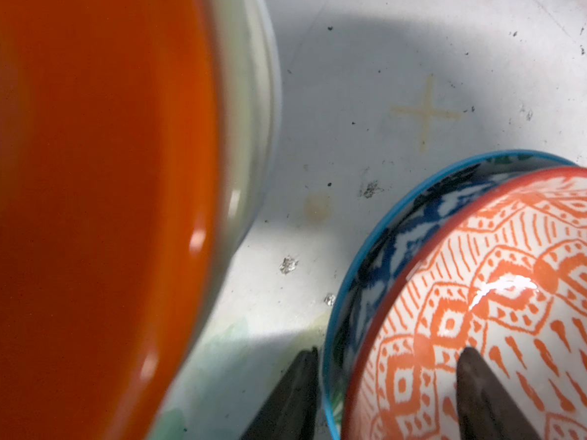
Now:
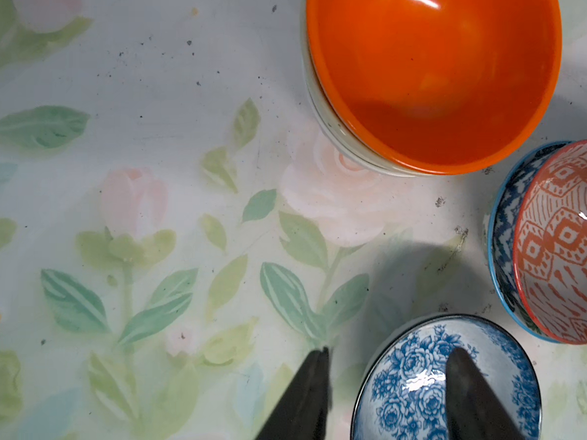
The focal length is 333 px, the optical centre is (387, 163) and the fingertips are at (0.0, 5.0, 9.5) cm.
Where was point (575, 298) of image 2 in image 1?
[522, 399]
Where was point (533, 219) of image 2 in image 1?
[448, 274]
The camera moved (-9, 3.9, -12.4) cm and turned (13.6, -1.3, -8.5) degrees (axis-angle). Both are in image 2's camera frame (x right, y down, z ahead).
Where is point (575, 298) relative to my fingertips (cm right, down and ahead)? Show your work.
Same point in image 1: (522, 399)
Lens distortion: small
With the camera's turn undone = (522, 399) rotated by (-13.6, 1.3, 8.5) degrees = (513, 574)
Shift in y = 574 - 298 = 276 px
Pixels from centre = 574 - 163 = 411 px
Depth = (focal length * move down - pixels from centre * move ahead) / shift = (333 * 3.9 - 411 * (-12.4)) / 276 = (1298.7 - (-5096.4)) / 276 = 6395.1 / 276 = 23.2 cm
Right of the camera: about 13.1 cm
Down from the camera: about 8.8 cm
Offset = (right, down, depth) - fingertips = (13.1, 8.8, 23.2) - (0.0, 5.0, 9.5) = (13.1, 3.8, 13.7) cm
Between the fingers? no
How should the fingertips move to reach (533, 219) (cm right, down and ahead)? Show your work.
Same point in image 1: (448, 274)
Lens distortion: small
With the camera's turn undone = (448, 274) rotated by (-13.6, 1.3, 8.5) degrees = (438, 382)
Shift in y = 382 - 219 = 163 px
Pixels from centre = 382 - 163 = 219 px
Depth = (focal length * move down - pixels from centre * move ahead) / shift = (333 * 3.9 - 219 * (-12.4)) / 163 = (1298.7 - (-2715.6)) / 163 = 4014.3 / 163 = 24.6 cm
Right of the camera: about 10.9 cm
Down from the camera: about 3.9 cm
Offset = (right, down, depth) - fingertips = (10.9, 3.9, 24.6) - (0.0, 5.0, 9.5) = (10.9, -1.1, 15.1) cm
Between the fingers? no
